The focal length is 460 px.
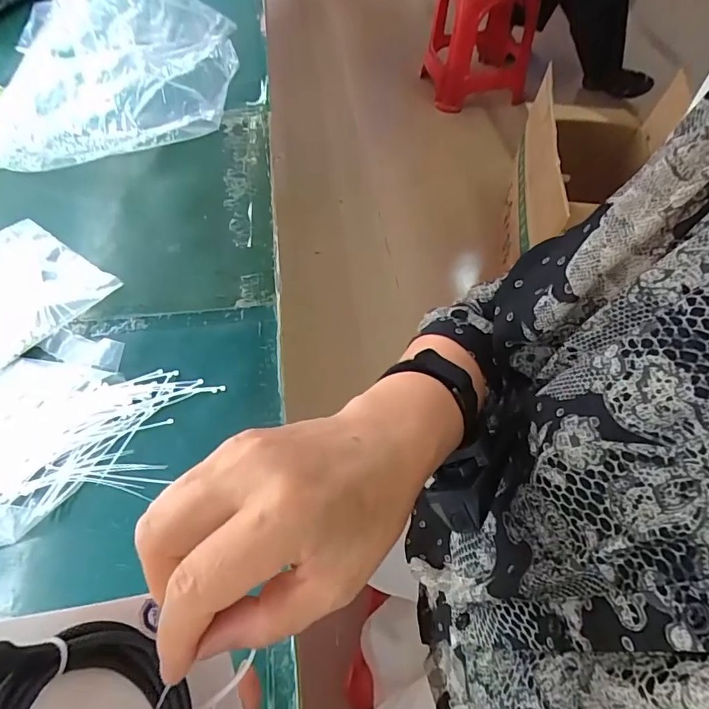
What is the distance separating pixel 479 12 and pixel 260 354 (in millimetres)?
1992

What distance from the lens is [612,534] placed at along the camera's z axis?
22.2 cm

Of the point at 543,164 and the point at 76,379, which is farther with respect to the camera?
the point at 543,164

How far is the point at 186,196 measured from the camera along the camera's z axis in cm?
59.9

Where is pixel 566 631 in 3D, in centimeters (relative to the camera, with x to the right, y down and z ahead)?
(11.2, 14.7, 25.5)

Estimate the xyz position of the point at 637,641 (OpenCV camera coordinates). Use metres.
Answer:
(0.121, 0.123, 0.208)

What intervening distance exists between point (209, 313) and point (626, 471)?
40.9 centimetres

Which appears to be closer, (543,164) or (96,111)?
(96,111)

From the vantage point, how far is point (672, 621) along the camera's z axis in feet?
0.646

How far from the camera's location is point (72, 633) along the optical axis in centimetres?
16.5

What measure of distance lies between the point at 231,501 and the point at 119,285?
1.395ft

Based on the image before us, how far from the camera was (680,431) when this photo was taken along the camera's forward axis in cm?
20.2

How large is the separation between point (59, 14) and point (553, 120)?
112.9 centimetres

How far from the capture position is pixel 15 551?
0.369 metres

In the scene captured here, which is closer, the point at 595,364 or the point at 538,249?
the point at 595,364

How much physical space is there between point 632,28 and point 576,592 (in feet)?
8.672

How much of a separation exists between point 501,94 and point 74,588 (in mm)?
2366

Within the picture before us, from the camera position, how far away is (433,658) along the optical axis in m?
0.422

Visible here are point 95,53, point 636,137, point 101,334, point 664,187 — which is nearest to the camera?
point 664,187

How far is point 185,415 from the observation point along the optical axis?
43.3cm

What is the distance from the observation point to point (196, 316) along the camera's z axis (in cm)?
49.5

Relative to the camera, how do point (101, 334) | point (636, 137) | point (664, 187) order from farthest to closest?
point (636, 137) → point (101, 334) → point (664, 187)

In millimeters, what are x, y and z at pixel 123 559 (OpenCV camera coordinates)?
(-187, 166, 366)
